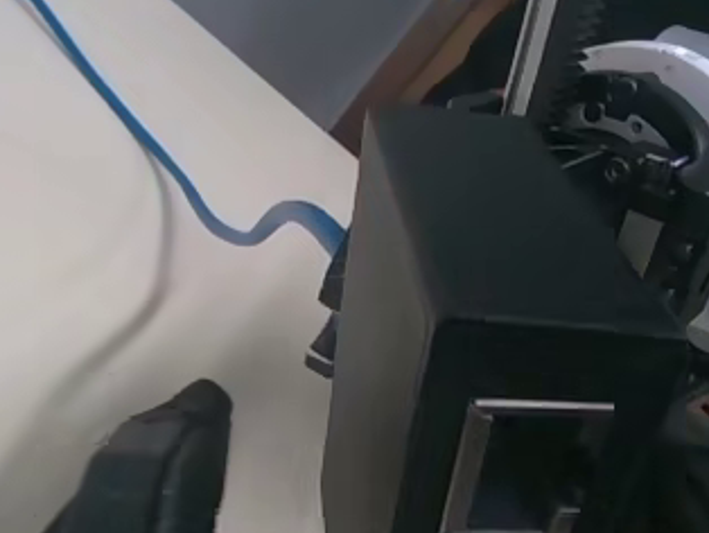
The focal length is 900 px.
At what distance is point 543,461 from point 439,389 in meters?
0.011

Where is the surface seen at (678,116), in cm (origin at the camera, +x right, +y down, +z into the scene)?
(5.9, -2.7, 16.8)

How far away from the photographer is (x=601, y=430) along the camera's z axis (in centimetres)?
7.3

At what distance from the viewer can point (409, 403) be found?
7.3 centimetres

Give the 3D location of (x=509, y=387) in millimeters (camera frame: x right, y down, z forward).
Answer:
(12, 10, 71)

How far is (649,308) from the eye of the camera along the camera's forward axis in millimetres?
75

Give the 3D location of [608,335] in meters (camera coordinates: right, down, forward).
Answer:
(0.020, 0.005, 0.070)

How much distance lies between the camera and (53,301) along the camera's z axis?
273mm

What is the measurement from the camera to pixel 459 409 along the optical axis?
0.072 m

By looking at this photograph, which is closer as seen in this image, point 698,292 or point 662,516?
point 662,516

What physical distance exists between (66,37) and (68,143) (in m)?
0.102

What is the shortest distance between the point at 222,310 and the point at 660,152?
0.677 feet

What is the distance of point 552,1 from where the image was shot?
165 millimetres

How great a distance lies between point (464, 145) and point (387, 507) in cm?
4.5

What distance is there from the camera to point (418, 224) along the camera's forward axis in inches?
3.29

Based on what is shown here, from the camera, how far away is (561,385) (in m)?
0.071

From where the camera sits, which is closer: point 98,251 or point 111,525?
point 111,525

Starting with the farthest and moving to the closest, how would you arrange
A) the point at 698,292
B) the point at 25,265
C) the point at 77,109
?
the point at 77,109 → the point at 25,265 → the point at 698,292

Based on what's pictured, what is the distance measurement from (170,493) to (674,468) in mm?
43

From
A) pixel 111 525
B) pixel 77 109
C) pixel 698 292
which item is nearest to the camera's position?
pixel 111 525

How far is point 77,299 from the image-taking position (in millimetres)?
282

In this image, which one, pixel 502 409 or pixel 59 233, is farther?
pixel 59 233

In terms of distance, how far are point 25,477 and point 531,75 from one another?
5.78 inches
